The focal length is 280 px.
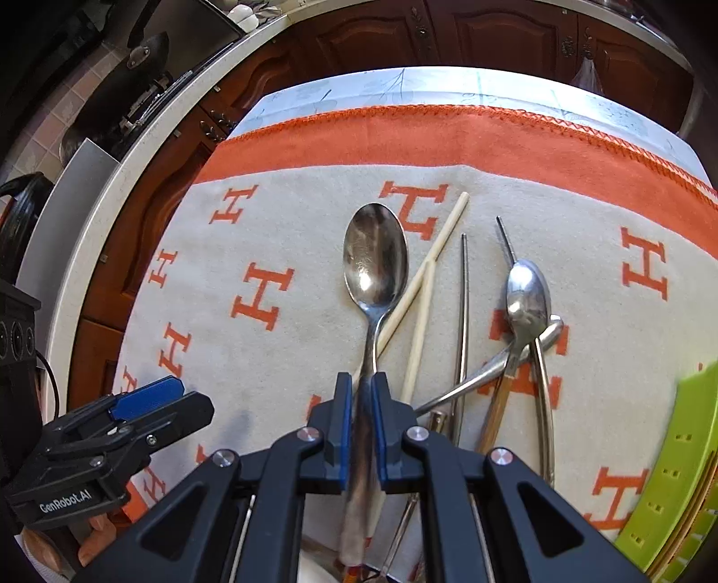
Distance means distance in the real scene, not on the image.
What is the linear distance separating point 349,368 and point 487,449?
0.277ft

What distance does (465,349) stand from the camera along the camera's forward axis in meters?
0.129

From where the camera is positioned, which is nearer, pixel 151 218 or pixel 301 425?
pixel 301 425

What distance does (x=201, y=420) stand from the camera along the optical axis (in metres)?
0.110

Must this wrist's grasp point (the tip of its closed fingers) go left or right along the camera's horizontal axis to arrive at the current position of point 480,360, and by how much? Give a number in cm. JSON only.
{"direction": "right", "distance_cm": 5.9}

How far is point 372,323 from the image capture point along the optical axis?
146 mm

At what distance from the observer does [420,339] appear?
0.139 metres

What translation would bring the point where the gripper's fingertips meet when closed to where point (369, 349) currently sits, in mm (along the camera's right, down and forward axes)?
(4, -15, 12)

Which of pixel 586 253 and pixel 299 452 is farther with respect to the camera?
pixel 586 253

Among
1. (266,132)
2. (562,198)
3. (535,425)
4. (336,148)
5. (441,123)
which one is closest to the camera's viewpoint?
(535,425)

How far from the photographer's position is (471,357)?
12.8 centimetres

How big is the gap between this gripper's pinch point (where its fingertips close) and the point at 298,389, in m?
0.045

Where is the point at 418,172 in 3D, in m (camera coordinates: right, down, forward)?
(0.041, -0.095, 0.172)

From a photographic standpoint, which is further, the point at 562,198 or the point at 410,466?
the point at 562,198

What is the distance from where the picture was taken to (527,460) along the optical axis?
0.102 metres

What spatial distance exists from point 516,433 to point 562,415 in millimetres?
27

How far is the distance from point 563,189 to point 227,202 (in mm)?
290

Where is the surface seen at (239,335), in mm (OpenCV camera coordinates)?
(-85, 19, 179)

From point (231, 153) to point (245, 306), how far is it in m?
0.228

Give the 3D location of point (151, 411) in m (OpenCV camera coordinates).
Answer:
(-0.097, 0.048, 0.094)

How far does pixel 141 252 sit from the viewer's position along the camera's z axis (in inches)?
12.87

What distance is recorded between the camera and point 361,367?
143mm

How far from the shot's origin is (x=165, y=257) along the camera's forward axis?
25.4cm

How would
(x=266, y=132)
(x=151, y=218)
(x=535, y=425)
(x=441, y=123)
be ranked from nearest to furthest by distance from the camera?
(x=535, y=425)
(x=441, y=123)
(x=266, y=132)
(x=151, y=218)

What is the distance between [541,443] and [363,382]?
99 mm

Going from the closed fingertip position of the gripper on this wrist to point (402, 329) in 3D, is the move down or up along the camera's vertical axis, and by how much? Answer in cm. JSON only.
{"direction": "up", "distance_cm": 2.5}
